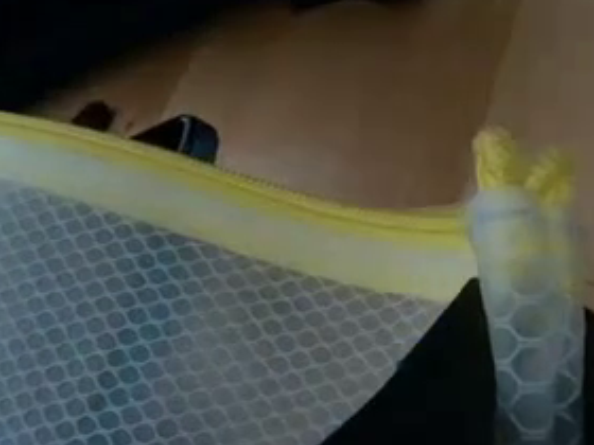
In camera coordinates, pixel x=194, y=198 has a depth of 6.0 inches.
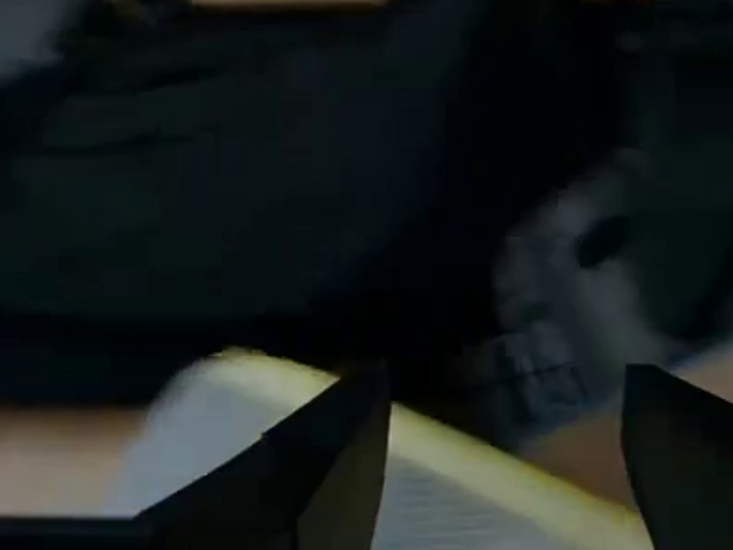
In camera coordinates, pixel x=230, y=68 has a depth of 15.9 inches.
